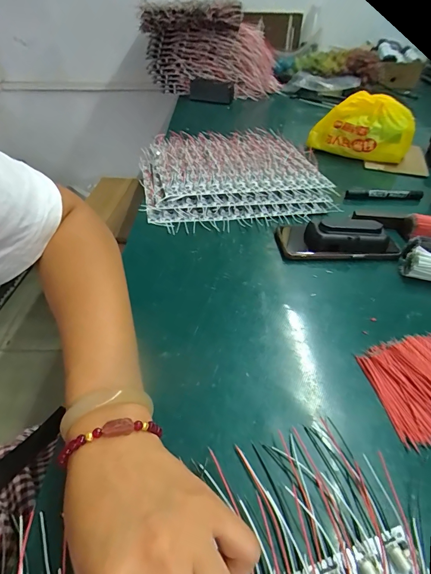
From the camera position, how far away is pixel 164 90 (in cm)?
109.1

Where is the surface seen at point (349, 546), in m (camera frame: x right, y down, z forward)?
(0.087, 0.170, 0.217)

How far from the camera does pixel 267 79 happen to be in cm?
108.9

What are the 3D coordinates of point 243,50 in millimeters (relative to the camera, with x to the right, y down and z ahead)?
(83, -699, 980)

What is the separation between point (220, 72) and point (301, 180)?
2.151 feet

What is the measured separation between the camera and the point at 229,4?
910 millimetres

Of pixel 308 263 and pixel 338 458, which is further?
pixel 308 263

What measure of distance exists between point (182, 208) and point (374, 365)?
347mm

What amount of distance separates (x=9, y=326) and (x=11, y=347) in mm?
110

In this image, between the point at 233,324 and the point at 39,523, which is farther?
the point at 233,324

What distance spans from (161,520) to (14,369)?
3.845 ft

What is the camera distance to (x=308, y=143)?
29.64 inches

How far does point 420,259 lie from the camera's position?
1.333 ft

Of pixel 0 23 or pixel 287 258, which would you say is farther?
pixel 0 23

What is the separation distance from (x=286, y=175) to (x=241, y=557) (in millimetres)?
537

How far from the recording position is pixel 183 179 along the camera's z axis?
557 millimetres

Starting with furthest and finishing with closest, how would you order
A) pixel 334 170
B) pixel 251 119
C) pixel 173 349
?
pixel 251 119 → pixel 334 170 → pixel 173 349

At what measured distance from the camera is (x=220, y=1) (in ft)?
3.01

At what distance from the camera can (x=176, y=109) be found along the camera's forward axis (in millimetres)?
1092

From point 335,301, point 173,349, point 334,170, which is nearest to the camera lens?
point 173,349

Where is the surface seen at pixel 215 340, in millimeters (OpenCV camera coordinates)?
(0, 55, 342)

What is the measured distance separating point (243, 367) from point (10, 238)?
0.749ft

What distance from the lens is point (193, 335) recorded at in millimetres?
347
